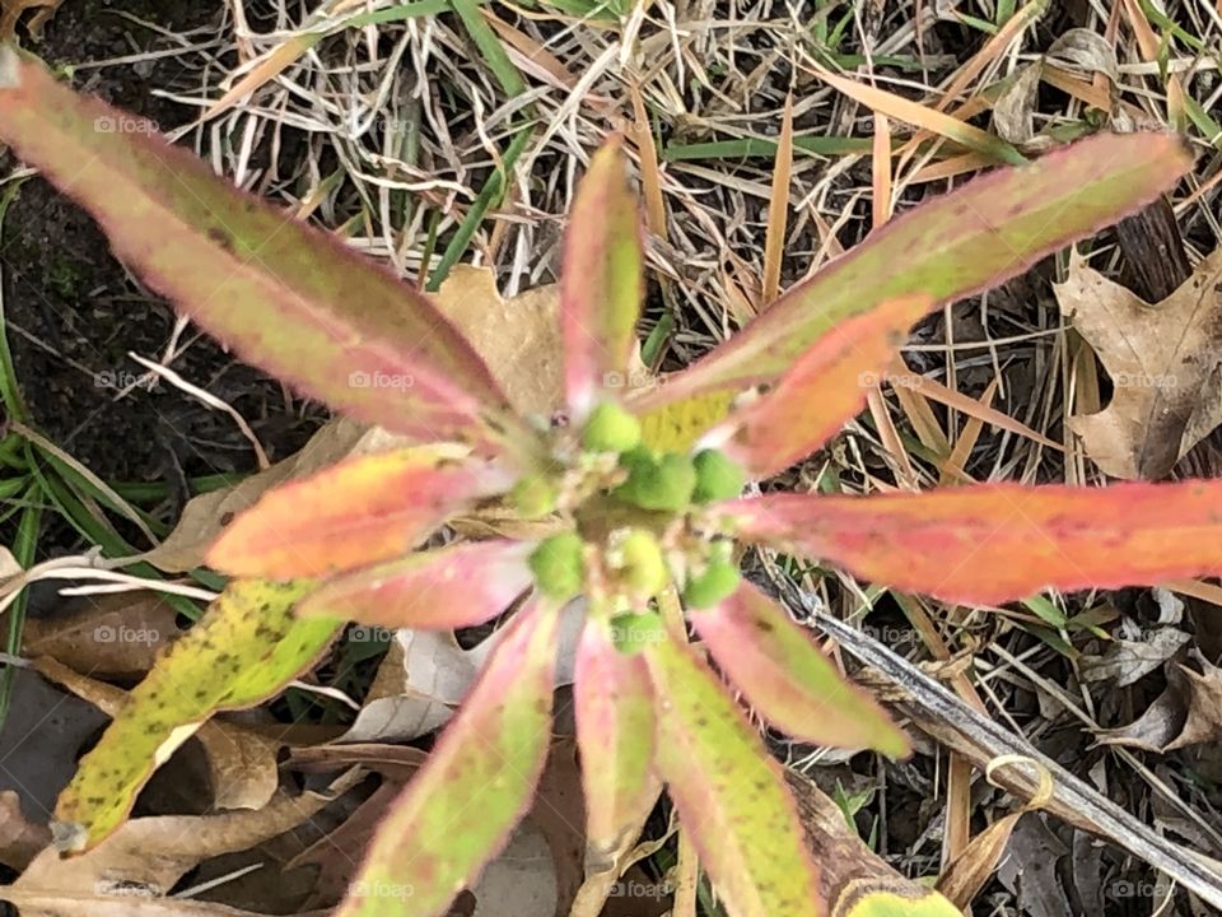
Input: checking depth order, the green flower bud at [658, 483] or the brown leaf fragment at [168, 847] nearer the camera?
Output: the green flower bud
Input: depth of the orange leaf at [350, 515]
Output: approximately 0.137 m
Input: The cluster of green buds at [632, 517] is how far from the camera?
Output: approximately 0.146 m
Input: Which is closer to where the photo was taken from, the narrow pointed leaf at [947, 252] or point [1199, 31]?
Output: the narrow pointed leaf at [947, 252]
